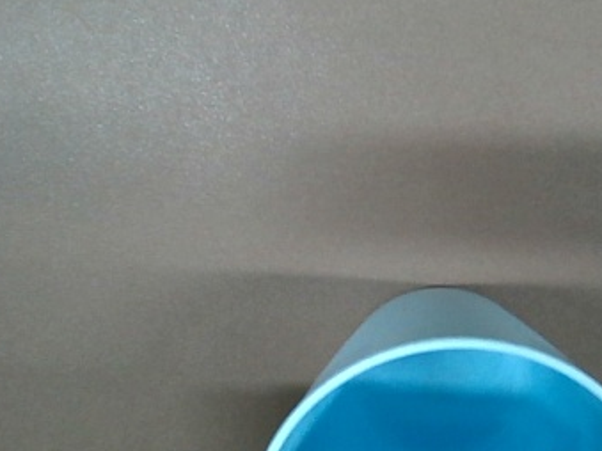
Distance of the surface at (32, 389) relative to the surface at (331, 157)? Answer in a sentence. A string stretched from the surface at (331, 157) to the surface at (32, 389) would measure 11.5 cm.
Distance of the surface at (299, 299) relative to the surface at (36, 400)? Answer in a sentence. A string stretched from the surface at (36, 400) to the surface at (299, 299) would measure 8.7 cm.
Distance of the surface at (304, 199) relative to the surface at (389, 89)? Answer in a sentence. A string stretched from the surface at (389, 89) to the surface at (304, 199) would measure 3.9 cm.
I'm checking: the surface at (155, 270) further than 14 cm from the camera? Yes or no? Yes.
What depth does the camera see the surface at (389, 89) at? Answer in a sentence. The camera sees the surface at (389, 89) at a depth of 19.1 cm.
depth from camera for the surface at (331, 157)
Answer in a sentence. The camera sees the surface at (331, 157) at a depth of 19.7 cm.
